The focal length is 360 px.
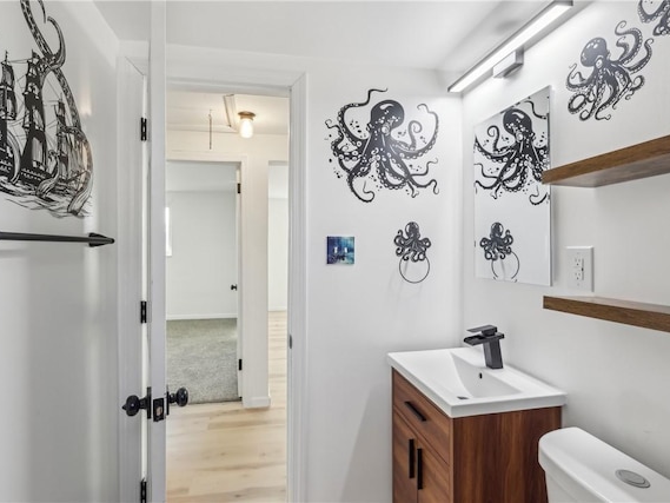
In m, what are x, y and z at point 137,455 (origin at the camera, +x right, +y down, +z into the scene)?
(-0.87, 0.90, 1.57)

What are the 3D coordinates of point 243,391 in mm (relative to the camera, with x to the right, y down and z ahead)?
(-808, 1227, 3169)

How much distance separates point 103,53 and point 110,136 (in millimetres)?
315

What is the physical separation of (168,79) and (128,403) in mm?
1378

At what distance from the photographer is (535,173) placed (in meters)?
1.44

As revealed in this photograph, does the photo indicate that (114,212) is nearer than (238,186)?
Yes

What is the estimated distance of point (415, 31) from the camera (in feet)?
5.08

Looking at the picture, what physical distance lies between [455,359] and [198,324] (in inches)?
214

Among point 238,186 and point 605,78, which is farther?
point 238,186

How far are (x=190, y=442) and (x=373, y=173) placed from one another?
227cm

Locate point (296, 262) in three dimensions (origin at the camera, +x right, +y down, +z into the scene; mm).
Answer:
(-193, 52, 1784)

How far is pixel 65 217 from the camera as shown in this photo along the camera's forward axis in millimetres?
1115

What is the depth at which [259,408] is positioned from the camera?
3153 millimetres

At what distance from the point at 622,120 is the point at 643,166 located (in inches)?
11.1

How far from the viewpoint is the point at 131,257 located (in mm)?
1586

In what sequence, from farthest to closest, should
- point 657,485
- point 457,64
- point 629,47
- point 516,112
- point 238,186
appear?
point 238,186
point 457,64
point 516,112
point 629,47
point 657,485

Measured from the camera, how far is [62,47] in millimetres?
1099

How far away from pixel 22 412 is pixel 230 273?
20.1 feet

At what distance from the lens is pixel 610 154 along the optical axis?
952mm

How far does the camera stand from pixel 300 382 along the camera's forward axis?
1767 millimetres

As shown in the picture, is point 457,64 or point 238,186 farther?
point 238,186

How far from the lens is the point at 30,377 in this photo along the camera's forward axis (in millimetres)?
920

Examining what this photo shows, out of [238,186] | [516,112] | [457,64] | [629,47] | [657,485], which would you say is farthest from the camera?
[238,186]
